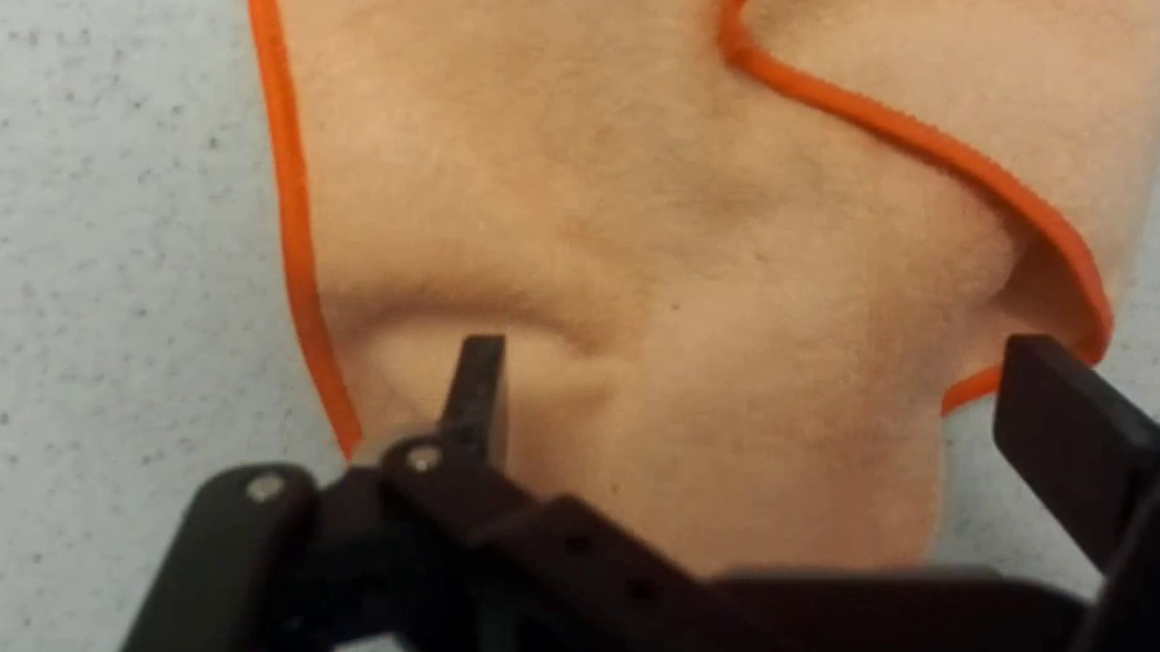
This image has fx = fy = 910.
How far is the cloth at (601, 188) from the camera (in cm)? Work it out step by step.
True size ≈ 17.1 cm
Opposite edges: (280, 188), (1146, 188)
Size in the image = 1146 − 280 = 866 px
Distance = focal length × true size ÷ size in the image = 910 × 17.1 ÷ 866 = 18.0 cm
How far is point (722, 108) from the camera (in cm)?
19.3
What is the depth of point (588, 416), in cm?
19.7
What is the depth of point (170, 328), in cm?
20.5
